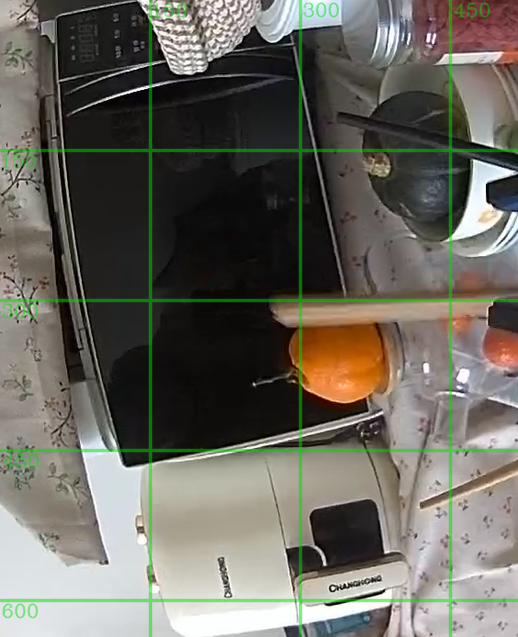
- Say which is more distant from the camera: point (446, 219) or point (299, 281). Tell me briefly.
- Comparing point (299, 281) and point (446, 219), the more distant object is point (299, 281).
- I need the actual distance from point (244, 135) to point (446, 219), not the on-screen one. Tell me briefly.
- The actual distance between point (244, 135) and point (446, 219) is close to 22.7 cm.
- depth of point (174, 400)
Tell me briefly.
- The z-distance from the camera to point (174, 400) is 50.7 cm.
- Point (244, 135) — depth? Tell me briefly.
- The distance from the camera to point (244, 135) is 52.4 cm.
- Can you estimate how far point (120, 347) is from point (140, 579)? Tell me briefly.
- The vector from point (140, 579) to point (120, 347) has a length of 51.8 cm.
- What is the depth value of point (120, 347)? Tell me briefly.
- The distance from the camera to point (120, 347) is 50.1 cm.
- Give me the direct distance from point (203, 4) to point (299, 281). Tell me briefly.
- The distance from point (203, 4) to point (299, 281) is 27.2 cm.
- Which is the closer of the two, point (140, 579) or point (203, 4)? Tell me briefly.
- Out of point (140, 579) and point (203, 4), closest to the camera is point (203, 4).
